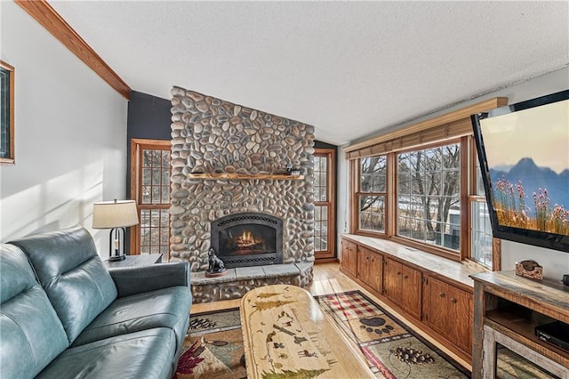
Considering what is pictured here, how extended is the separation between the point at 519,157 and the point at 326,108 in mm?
1898

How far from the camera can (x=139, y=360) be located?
134 cm

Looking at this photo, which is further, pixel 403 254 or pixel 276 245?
pixel 276 245

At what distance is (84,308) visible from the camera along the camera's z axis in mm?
1724

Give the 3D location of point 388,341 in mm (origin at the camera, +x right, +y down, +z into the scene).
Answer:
(941, 1365, 2373)

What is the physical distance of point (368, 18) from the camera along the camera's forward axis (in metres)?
1.52

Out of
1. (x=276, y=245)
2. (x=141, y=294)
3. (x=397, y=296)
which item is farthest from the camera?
(x=276, y=245)

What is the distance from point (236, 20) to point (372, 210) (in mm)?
3253

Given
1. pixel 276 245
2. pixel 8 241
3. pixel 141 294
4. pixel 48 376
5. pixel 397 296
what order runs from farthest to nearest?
pixel 276 245
pixel 397 296
pixel 141 294
pixel 8 241
pixel 48 376

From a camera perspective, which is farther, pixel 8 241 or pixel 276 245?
pixel 276 245

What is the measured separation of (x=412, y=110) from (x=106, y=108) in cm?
366

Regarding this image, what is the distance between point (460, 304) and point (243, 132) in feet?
10.2

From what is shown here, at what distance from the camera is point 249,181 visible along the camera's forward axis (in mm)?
3738

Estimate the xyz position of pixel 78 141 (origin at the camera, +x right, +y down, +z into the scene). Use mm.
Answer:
(-2115, -489, 2709)

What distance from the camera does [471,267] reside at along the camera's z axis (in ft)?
8.18

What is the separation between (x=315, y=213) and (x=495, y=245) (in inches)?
119

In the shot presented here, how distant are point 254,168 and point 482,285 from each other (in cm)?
282

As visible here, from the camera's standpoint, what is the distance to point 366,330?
101 inches

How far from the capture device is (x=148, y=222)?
13.3 ft

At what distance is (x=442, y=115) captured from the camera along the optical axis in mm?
2633

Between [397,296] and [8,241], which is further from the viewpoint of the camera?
[397,296]

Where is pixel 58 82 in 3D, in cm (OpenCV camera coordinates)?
(-201, -95, 235)

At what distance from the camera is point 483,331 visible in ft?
5.86
